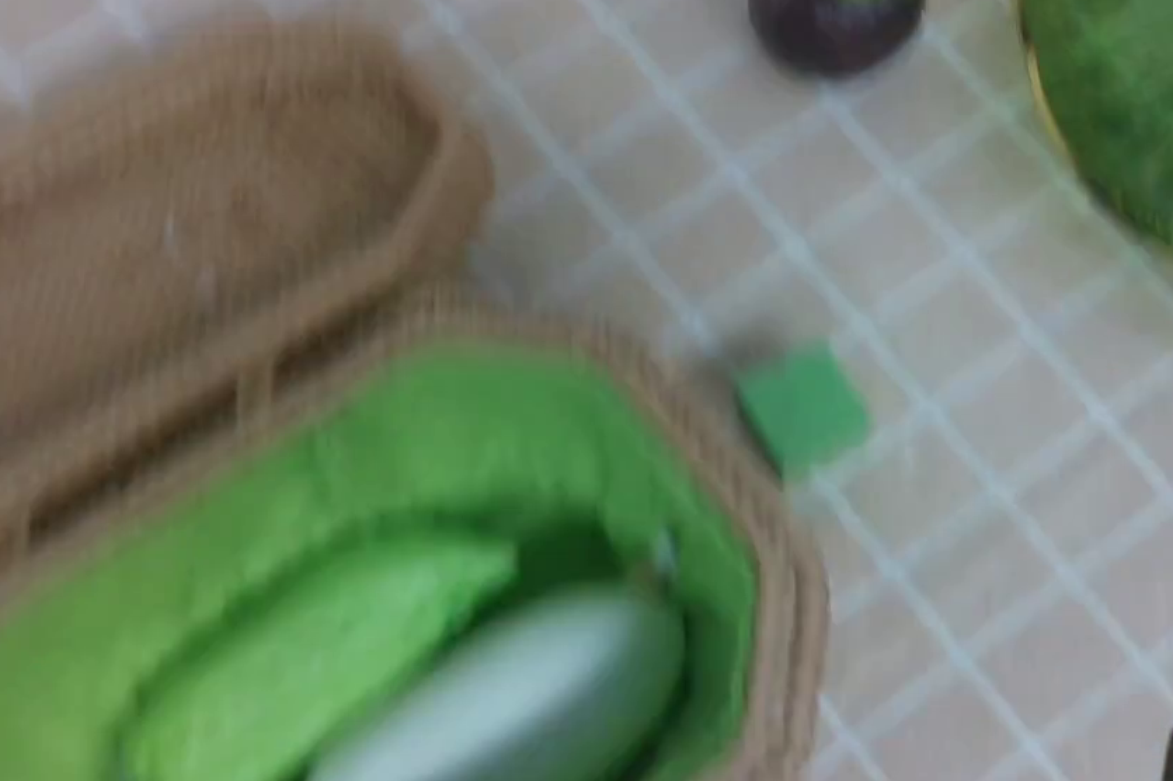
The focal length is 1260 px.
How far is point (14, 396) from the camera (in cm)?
42.3
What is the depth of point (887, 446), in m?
0.450
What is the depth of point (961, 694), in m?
0.428
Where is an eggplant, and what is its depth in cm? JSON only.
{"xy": [832, 20], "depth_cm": 44.4}
